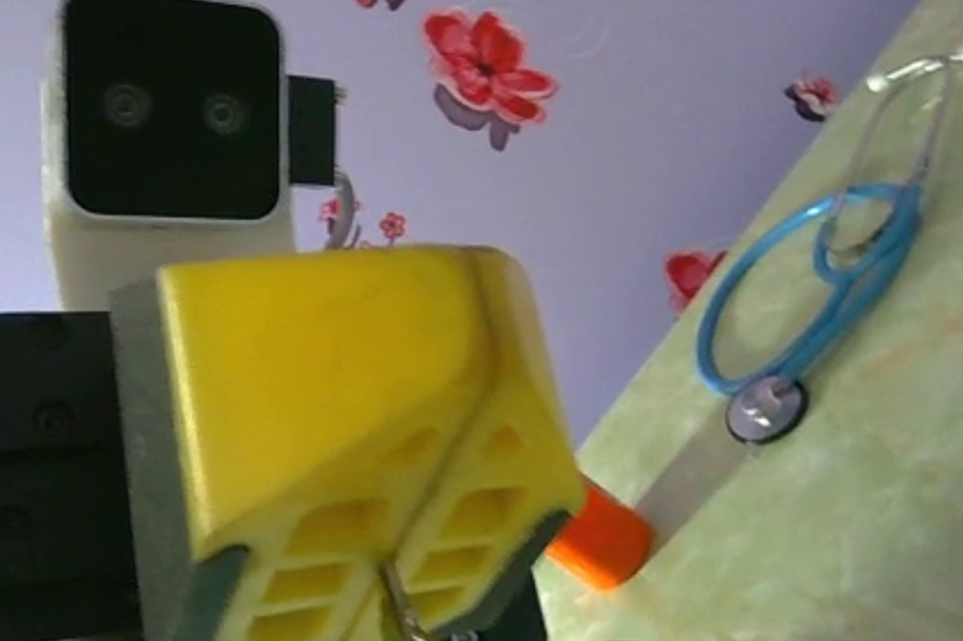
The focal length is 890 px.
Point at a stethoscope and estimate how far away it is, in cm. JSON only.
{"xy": [765, 410], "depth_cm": 48.9}
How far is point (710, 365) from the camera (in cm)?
57.8
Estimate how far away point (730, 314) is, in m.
0.602
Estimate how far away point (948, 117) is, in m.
0.527
